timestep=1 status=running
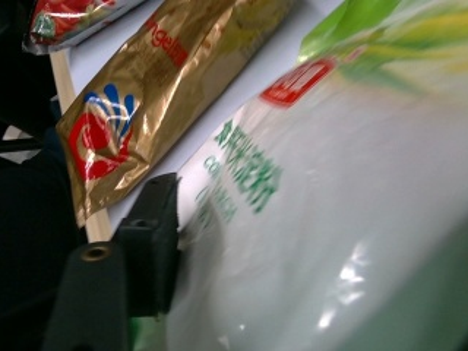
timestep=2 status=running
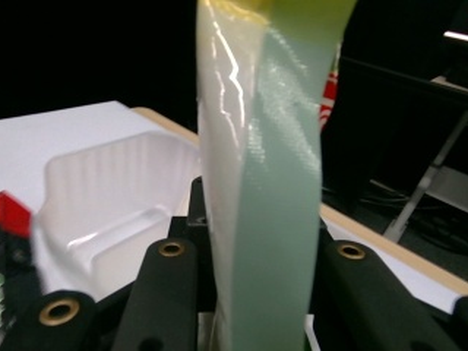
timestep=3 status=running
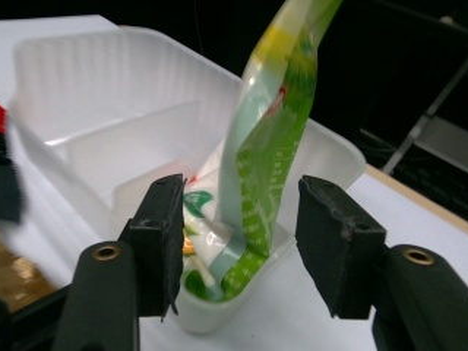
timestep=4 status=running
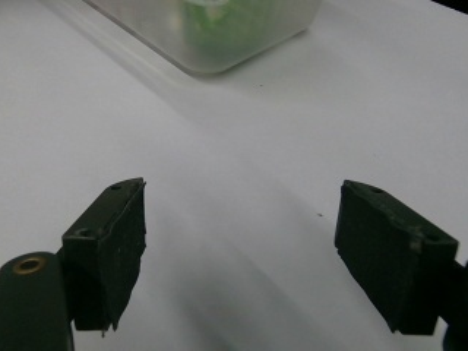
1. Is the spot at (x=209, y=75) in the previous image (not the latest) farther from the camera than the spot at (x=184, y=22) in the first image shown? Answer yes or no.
Yes
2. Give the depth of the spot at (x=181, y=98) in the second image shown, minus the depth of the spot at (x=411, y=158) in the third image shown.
-32.2 centimetres
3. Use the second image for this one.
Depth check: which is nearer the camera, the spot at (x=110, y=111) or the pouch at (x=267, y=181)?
The pouch at (x=267, y=181)
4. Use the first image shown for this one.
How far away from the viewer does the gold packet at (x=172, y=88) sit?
Roughly 16.6 centimetres
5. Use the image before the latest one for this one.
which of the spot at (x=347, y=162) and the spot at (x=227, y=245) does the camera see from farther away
The spot at (x=347, y=162)
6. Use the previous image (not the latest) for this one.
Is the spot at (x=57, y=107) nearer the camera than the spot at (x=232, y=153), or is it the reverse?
The spot at (x=232, y=153)
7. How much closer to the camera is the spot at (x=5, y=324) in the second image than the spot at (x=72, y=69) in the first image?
8.2 centimetres
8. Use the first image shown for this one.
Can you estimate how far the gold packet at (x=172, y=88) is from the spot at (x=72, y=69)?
Roughly 16.3 centimetres
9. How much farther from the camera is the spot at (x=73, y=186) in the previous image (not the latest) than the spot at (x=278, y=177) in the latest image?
3.6 centimetres
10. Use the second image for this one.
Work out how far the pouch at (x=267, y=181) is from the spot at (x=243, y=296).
Roughly 2.3 centimetres
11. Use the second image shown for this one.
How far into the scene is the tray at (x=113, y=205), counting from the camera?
Roughly 30.5 centimetres
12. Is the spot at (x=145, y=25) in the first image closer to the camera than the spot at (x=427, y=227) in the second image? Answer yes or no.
Yes
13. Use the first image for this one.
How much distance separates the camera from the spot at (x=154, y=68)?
Roughly 18.2 centimetres
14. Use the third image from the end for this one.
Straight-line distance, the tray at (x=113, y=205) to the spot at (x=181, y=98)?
Roughly 115.3 centimetres
